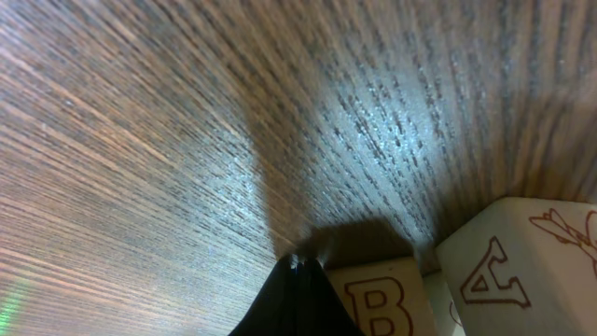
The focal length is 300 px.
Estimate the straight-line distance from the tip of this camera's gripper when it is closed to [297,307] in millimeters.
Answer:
26

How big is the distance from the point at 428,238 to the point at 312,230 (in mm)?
35

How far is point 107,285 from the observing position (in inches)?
4.04

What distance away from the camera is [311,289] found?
7.2 centimetres

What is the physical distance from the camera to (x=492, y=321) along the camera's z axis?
6.9cm

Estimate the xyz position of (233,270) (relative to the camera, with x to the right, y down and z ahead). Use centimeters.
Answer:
(-2.1, 3.3, 9.8)

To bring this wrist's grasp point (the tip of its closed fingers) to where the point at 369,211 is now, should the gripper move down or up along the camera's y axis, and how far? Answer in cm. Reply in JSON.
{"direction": "up", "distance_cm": 2.3}

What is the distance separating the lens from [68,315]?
0.128 meters

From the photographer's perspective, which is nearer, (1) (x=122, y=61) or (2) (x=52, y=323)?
(1) (x=122, y=61)

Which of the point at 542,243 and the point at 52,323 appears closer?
the point at 542,243

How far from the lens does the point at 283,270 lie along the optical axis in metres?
0.083

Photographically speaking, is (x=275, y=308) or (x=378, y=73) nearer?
(x=378, y=73)

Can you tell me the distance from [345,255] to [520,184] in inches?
1.94

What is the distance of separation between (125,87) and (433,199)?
65mm

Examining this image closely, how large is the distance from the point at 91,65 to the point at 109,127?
0.011 metres

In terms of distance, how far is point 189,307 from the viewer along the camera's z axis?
0.129m

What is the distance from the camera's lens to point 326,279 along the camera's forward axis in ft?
0.253

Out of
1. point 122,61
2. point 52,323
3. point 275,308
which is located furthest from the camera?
point 52,323

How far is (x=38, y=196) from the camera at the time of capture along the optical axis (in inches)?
2.42

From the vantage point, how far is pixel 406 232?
0.273ft

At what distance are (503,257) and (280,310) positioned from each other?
0.052 meters

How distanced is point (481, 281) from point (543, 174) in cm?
2.9

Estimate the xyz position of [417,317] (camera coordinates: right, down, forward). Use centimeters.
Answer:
(3.2, 4.1, 8.2)

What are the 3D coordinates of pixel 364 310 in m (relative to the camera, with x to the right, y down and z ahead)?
(0.018, 0.040, 0.086)

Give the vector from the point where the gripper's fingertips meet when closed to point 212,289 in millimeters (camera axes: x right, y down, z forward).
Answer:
(-31, 11, 17)

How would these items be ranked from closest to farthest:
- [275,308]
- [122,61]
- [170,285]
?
[122,61]
[275,308]
[170,285]

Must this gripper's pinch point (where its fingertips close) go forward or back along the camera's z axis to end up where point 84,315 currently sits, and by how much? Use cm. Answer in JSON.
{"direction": "forward", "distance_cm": 3.4}
